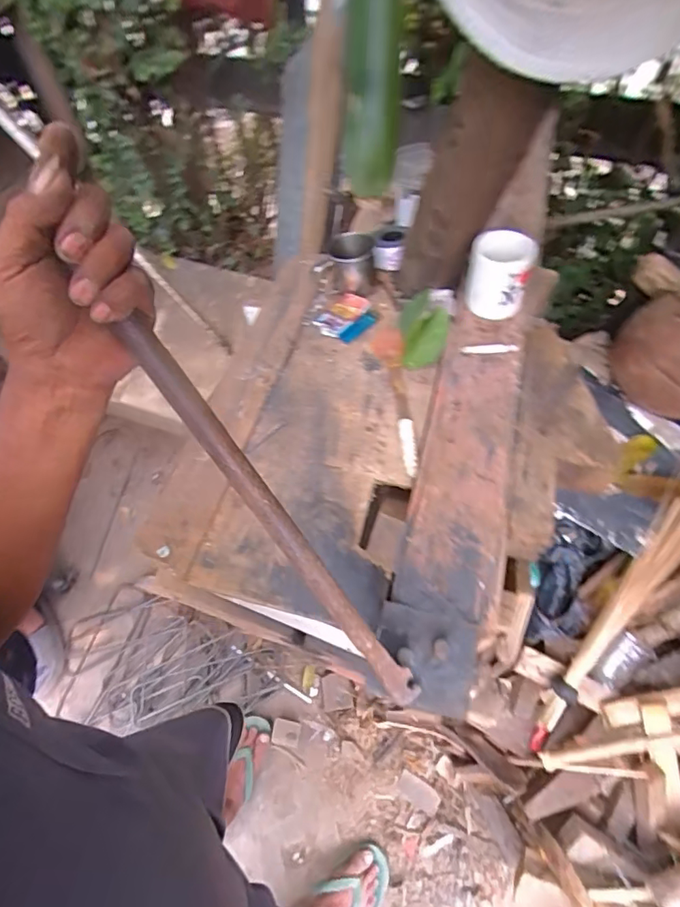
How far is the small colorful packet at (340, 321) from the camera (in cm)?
85.9
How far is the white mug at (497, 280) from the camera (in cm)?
76.1
